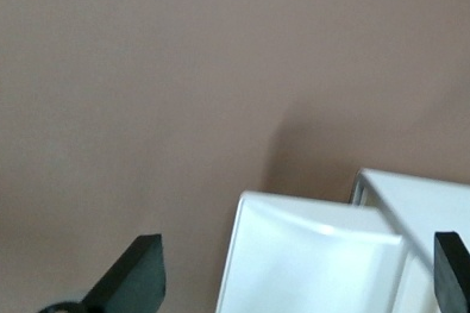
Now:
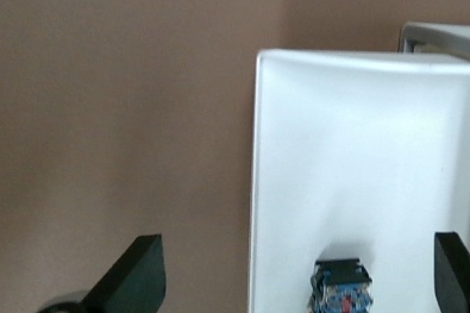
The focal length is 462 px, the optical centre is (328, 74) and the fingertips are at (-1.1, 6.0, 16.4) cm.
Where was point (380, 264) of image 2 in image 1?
out of view
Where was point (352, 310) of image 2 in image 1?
out of view
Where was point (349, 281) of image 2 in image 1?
out of view
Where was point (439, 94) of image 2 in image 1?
[362, 249]
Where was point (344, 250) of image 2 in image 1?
out of view
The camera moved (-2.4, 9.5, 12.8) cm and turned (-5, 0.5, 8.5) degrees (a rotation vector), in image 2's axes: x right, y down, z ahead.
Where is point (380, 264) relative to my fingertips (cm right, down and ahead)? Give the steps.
Same point in image 1: out of view, so can't triangulate
Depth by eye: about 33.5 cm
Right of the camera = (x - centre x) * depth / focal length = (380 - 328) * 33.5 / 462 = 3.8 cm
Down from the camera = (y - centre y) * depth / focal length = (264 - 74) * 33.5 / 462 = 13.8 cm
Offset = (right, down, depth) - fingertips = (3.8, 13.8, 33.5) - (-1.1, 6.0, 16.4) = (4.9, 7.8, 17.1) cm
Between the fingers? no
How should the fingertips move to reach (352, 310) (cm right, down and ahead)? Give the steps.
Same point in image 1: out of view, so can't triangulate
Depth by eye: about 29.9 cm
Right of the camera = (x - centre x) * depth / focal length = (352 - 328) * 29.9 / 462 = 1.6 cm
Down from the camera = (y - centre y) * depth / focal length = (310 - 74) * 29.9 / 462 = 15.3 cm
Offset = (right, down, depth) - fingertips = (1.6, 15.3, 29.9) - (-1.1, 6.0, 16.4) = (2.7, 9.3, 13.5) cm
Between the fingers? no
